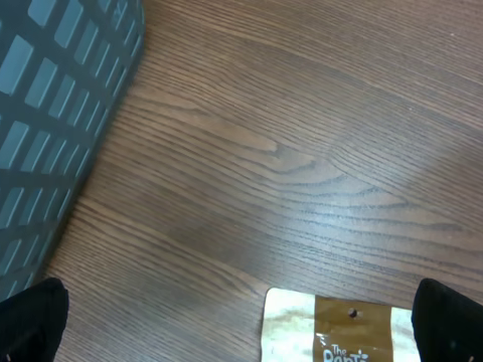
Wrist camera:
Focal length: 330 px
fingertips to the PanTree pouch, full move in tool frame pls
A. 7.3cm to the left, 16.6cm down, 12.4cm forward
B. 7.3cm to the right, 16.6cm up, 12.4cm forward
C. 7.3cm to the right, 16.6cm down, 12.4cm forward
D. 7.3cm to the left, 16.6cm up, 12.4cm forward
C.
